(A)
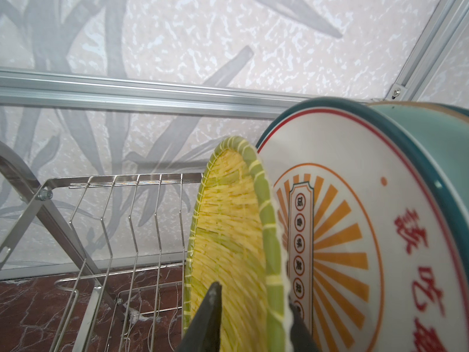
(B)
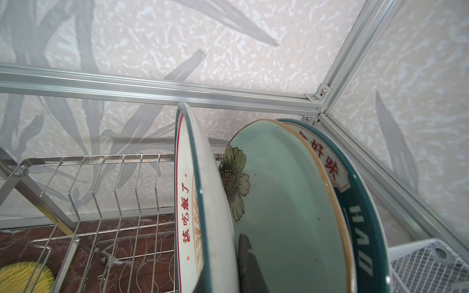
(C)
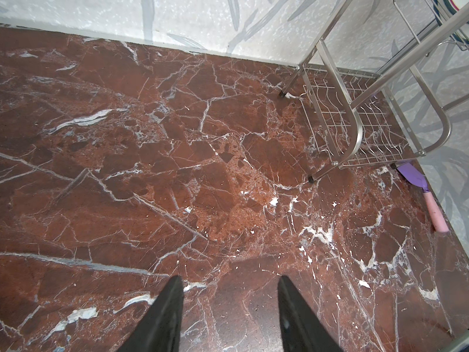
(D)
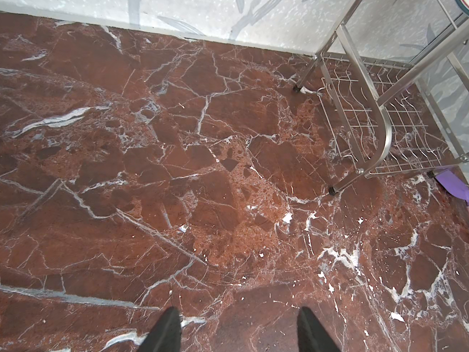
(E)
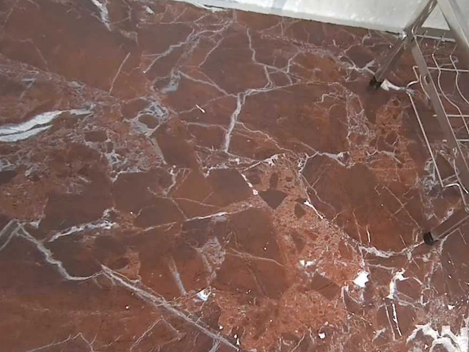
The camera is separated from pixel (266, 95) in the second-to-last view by 504 millimetres.
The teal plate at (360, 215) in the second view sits 95 millimetres from the camera.
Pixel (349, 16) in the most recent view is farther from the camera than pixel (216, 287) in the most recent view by 264 millimetres.
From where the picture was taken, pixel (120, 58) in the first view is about 266 millimetres away.
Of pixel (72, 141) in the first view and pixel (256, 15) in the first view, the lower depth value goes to pixel (256, 15) in the first view.
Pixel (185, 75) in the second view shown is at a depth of 301 millimetres.
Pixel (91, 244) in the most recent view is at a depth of 350 millimetres.
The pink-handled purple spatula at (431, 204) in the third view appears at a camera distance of 538 millimetres.
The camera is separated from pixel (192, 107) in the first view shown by 283 millimetres.
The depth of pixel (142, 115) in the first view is 314 millimetres.
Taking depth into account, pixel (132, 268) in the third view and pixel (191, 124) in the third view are 261 millimetres apart.
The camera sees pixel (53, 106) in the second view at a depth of 294 millimetres.
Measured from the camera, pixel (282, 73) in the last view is 504 millimetres away.
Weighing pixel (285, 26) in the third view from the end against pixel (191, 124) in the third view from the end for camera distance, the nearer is pixel (191, 124) in the third view from the end.
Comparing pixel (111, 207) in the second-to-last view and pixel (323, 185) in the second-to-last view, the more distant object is pixel (323, 185) in the second-to-last view.
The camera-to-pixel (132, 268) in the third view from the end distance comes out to 287 millimetres.
